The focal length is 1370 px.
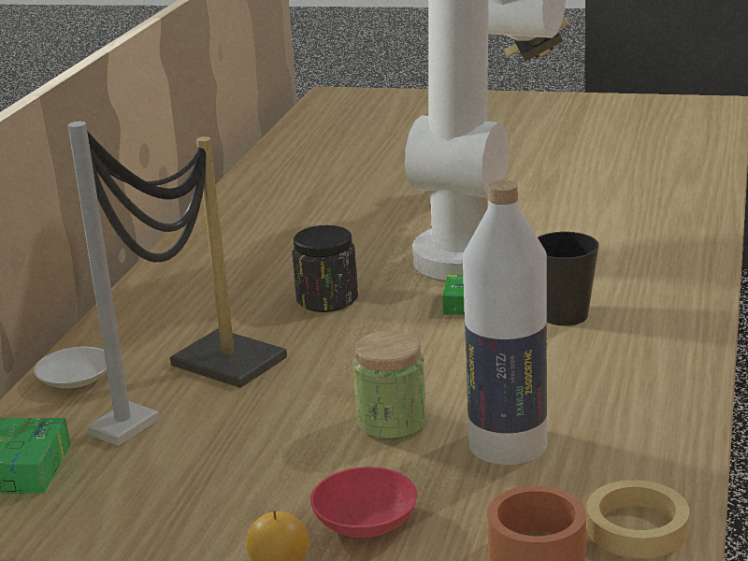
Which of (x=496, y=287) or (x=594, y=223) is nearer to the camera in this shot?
(x=496, y=287)

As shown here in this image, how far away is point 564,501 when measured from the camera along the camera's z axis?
4.447ft

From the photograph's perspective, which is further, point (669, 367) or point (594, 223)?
point (594, 223)

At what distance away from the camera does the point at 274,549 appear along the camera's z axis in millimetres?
1316

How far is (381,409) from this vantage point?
1541 millimetres

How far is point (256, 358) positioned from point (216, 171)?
0.80 m

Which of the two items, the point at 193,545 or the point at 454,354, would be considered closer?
the point at 193,545

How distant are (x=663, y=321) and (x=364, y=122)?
97.3 cm

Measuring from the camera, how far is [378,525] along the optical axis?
136.0 cm

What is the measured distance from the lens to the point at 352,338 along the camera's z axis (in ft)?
5.90

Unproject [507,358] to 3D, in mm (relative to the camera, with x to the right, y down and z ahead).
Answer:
(141, 82, 1446)

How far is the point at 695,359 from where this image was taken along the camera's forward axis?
1.69 metres

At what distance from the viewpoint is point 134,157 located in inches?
83.91

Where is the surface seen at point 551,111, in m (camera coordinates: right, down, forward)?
(0.337, -0.321, 2.603)

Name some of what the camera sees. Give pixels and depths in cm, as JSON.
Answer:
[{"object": "jar", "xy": [324, 268], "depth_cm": 183.9}]

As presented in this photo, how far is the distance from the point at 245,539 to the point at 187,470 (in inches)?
6.16

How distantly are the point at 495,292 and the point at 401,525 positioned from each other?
0.851 ft

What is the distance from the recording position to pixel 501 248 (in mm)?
1406
